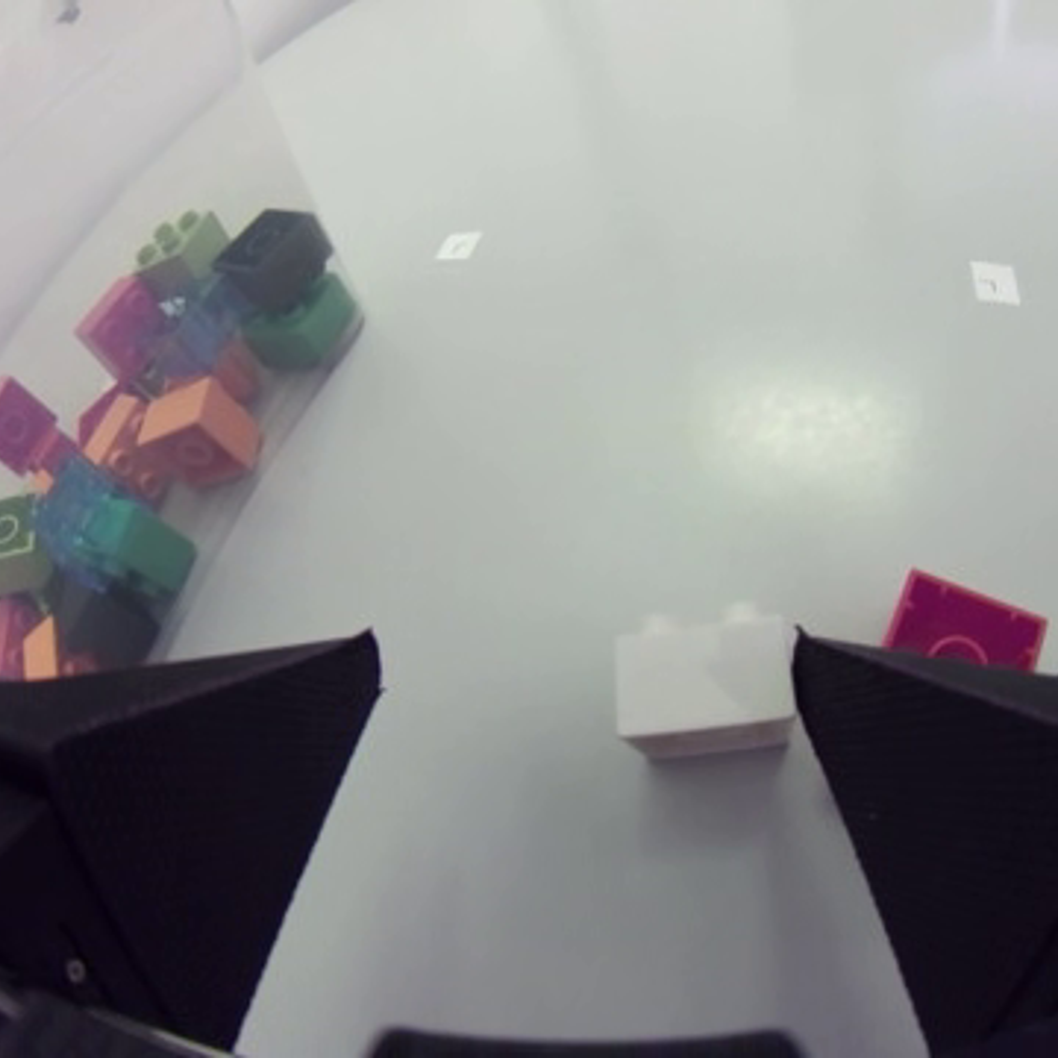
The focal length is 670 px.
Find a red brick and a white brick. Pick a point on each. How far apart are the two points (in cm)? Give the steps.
Red brick: pixel (962, 621), depth ≈ 11.3 cm
White brick: pixel (706, 686), depth ≈ 11.1 cm
Offset across the image ≈ 5.3 cm
Depth offset = 11.3 − 11.1 = 0.2 cm
Distance = √(offset across the image² + depth offset²) = √(5.3² + 0.2²) = 5.3 cm
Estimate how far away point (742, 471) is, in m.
0.167
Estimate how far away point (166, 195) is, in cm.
14.5
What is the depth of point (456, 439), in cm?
19.7
